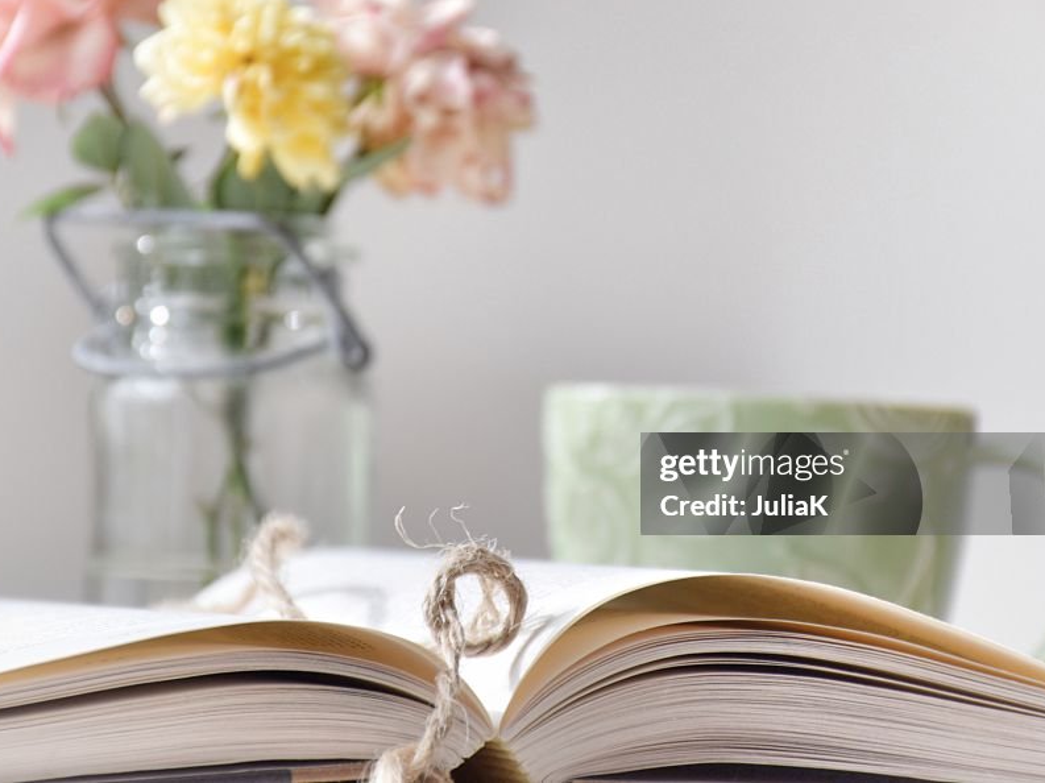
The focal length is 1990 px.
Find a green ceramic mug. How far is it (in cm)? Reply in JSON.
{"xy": [846, 562], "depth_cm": 41.2}
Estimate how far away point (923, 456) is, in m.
0.416
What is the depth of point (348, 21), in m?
0.463
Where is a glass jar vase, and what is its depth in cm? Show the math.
Location: (220, 404)
Opposite edges: (174, 599), (261, 228)
Size in the image = √((261 − 174)² + (599 − 228)²) = 381 px
Real size ≈ 9.0 cm
Distance from the camera = focal length × real size ÷ size in the image = 1990 × 9.0 ÷ 381 = 47.0 cm
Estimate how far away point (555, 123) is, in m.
0.614
